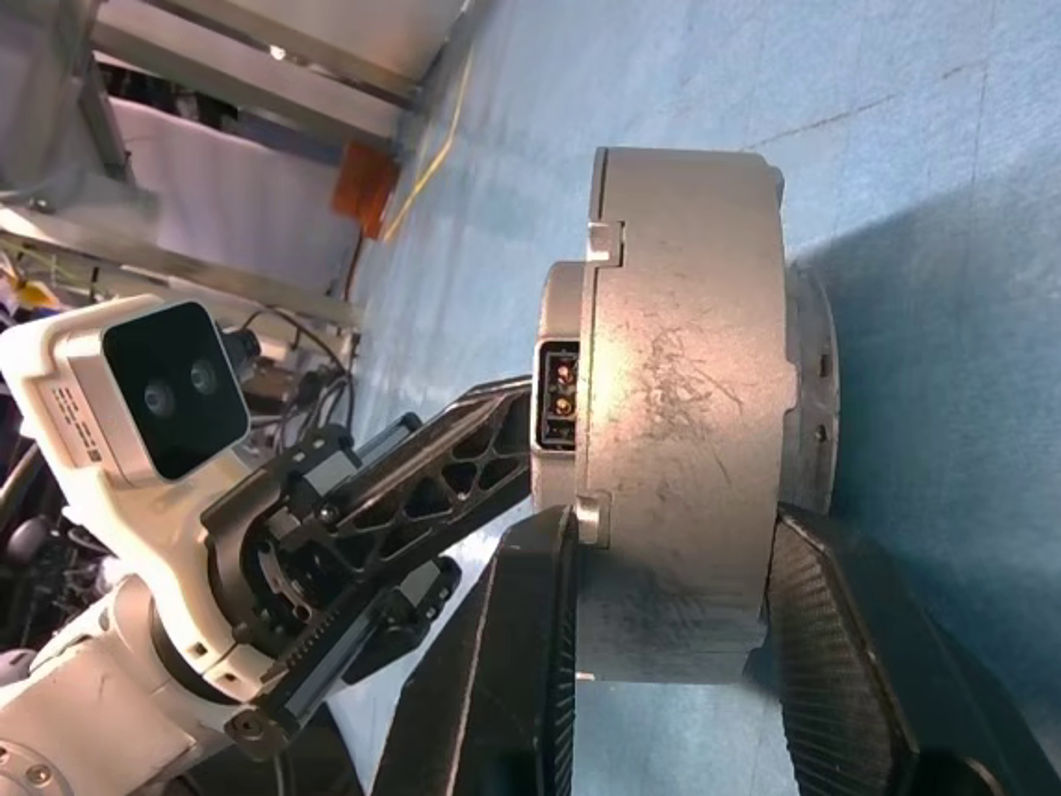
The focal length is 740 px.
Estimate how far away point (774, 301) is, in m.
0.094
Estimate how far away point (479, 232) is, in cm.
46.6
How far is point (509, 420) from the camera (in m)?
0.147
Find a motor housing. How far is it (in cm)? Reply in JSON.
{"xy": [679, 481], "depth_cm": 9.1}
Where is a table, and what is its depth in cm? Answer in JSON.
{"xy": [223, 56], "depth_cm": 88.9}
